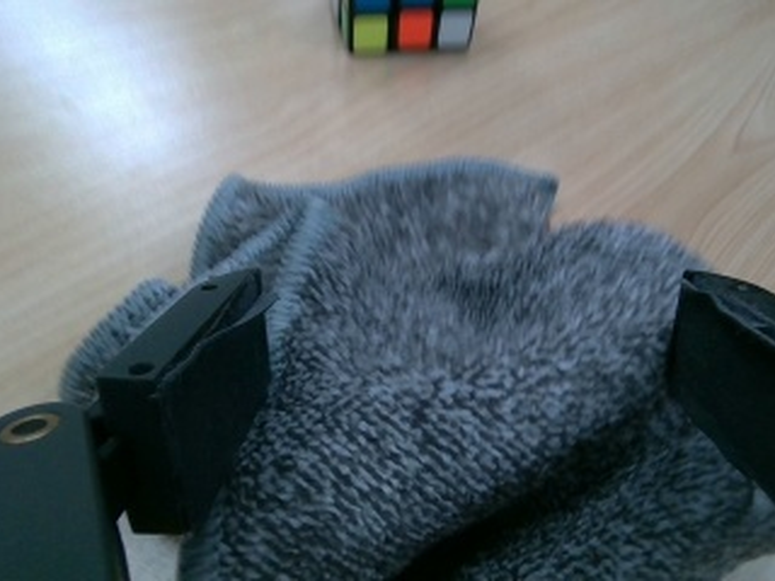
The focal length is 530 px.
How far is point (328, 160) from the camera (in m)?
0.19
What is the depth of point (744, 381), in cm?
7.7
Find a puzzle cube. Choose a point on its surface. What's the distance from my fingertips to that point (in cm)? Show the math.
Where the fingertips would meet: pixel (460, 325), depth ≈ 11.4 cm
Puzzle cube: pixel (386, 25), depth ≈ 22.2 cm
Ahead = object depth - fingertip depth = 22.2 - 11.4 = 10.8 cm
Right of the fingertips ≈ -2.2 cm
Down from the fingertips ≈ -12.0 cm
Total distance = √(ahead² + right² + down²) = √(10.8² + (-2.2)² + (-12.0)²) = 16.3 cm
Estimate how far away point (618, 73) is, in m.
0.24
